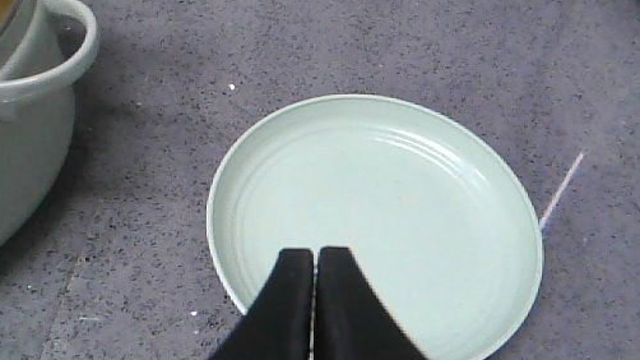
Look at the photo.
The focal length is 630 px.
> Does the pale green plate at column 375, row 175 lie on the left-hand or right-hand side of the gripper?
Right
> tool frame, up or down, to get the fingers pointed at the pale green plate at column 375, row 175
Down
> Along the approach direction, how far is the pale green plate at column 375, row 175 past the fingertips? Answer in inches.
11.1 in
